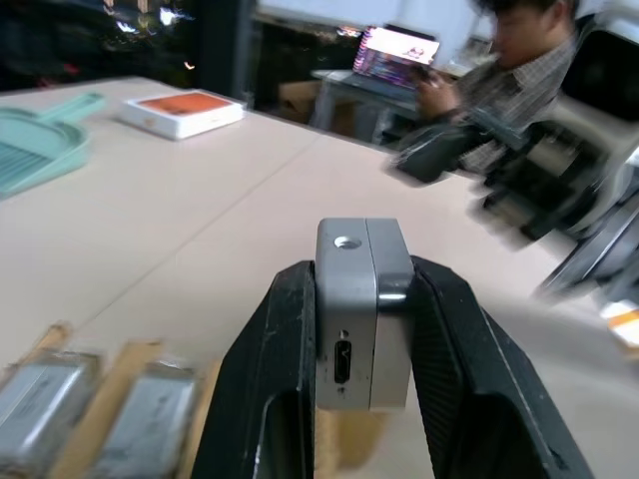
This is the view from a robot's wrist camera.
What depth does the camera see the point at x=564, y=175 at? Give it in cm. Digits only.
17.8
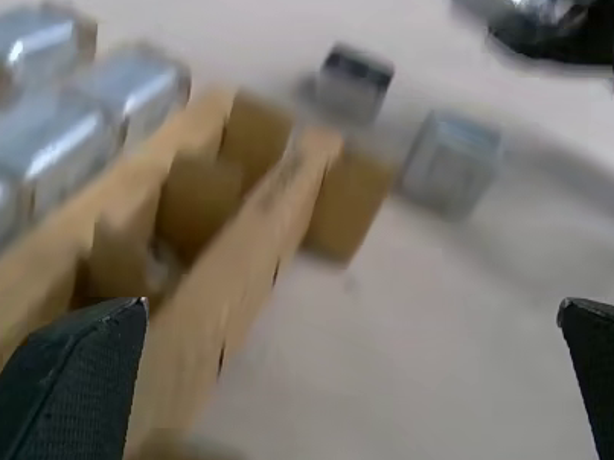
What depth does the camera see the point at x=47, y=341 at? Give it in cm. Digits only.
7.4
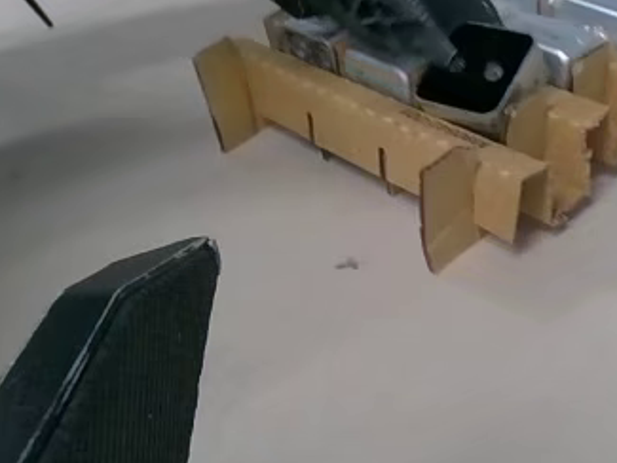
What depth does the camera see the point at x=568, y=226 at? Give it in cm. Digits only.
28.6
